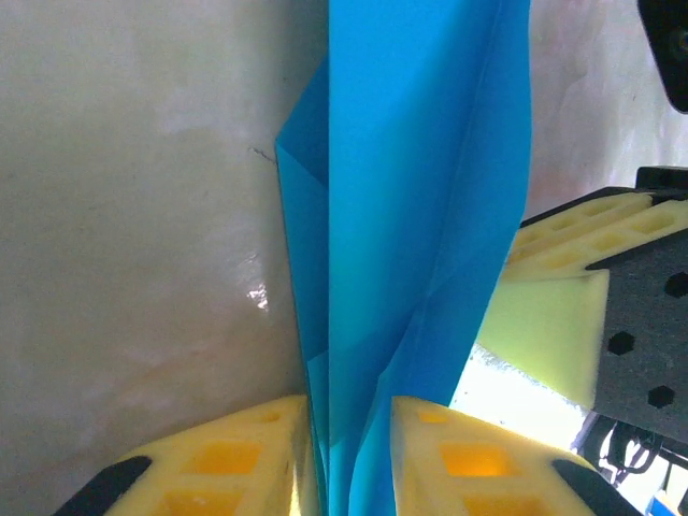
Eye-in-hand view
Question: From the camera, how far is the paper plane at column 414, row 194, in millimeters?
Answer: Approximately 101 millimeters.

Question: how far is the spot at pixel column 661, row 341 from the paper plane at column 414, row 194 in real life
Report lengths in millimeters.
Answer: ~67 millimeters

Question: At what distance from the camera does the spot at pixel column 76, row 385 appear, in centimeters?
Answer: That's 6.4 centimeters.

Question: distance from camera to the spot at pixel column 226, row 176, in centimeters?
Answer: The depth is 7.4 centimeters.

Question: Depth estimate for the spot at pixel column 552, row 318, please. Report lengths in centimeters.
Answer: 10.3 centimeters from the camera.

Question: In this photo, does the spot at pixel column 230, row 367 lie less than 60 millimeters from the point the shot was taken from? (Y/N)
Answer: N

